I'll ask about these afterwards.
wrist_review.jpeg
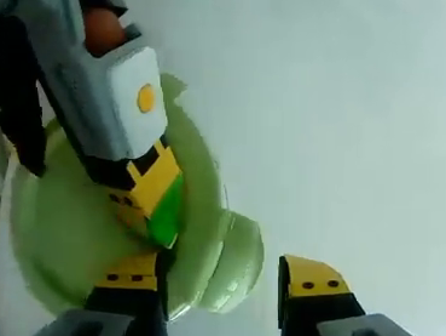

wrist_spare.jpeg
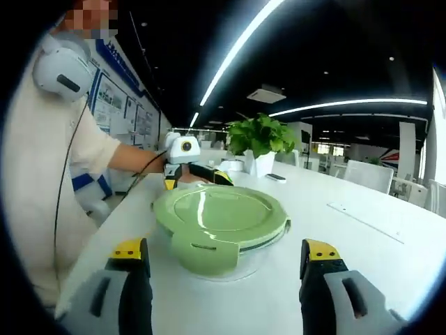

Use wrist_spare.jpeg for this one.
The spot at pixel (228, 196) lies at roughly 22.1 cm from the camera.
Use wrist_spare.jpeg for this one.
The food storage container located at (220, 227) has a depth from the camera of 13.5 cm.
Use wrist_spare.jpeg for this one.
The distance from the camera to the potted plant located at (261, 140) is 65.4 cm.
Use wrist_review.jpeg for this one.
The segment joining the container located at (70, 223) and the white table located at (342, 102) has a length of 25.1 cm.
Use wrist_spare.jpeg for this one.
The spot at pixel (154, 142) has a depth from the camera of 528.0 cm.
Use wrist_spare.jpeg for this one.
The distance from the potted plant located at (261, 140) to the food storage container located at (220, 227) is 57.9 cm.
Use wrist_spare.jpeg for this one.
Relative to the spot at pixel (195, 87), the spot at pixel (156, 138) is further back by 164.7 cm.
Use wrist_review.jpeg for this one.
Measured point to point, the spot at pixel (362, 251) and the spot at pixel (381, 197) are 5.0 cm apart.
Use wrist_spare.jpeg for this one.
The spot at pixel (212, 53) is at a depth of 229.6 cm.
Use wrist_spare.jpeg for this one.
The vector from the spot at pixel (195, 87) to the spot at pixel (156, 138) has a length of 288.8 cm.
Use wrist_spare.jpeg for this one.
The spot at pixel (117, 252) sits 6.6 cm from the camera.
